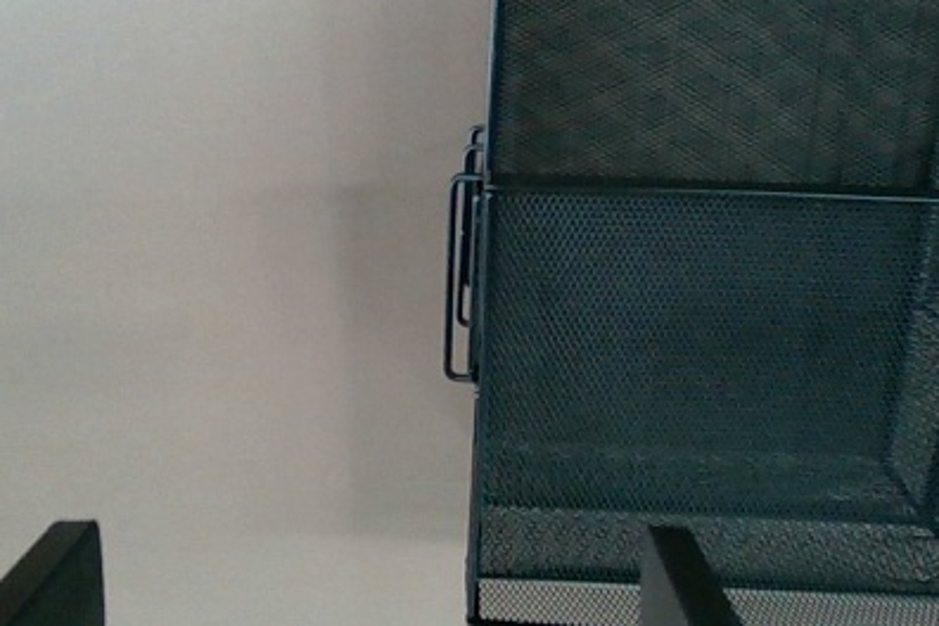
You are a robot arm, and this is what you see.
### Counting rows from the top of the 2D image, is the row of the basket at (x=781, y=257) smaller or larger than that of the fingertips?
smaller

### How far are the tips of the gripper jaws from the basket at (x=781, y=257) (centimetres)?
39.5

